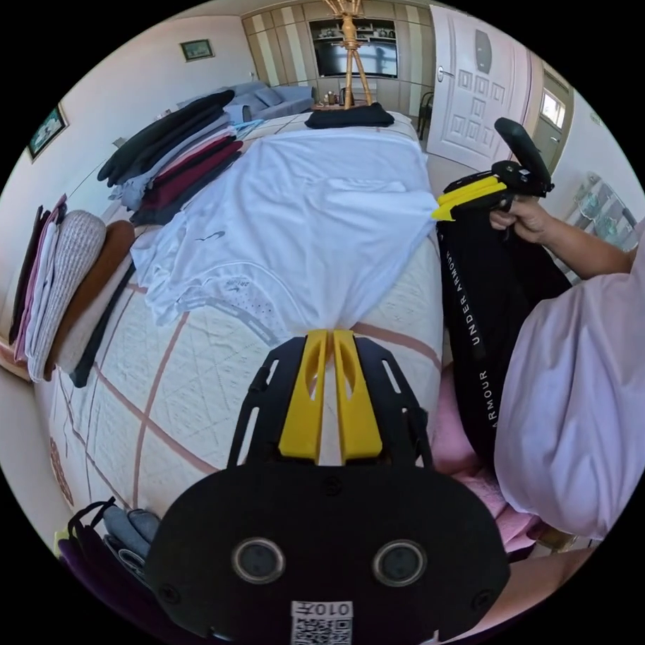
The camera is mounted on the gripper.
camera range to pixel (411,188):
30 centimeters
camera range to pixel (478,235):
29 centimeters
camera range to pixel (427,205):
27 centimeters
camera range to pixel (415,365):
18 centimeters
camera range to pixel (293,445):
6 centimeters
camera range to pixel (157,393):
20 centimeters
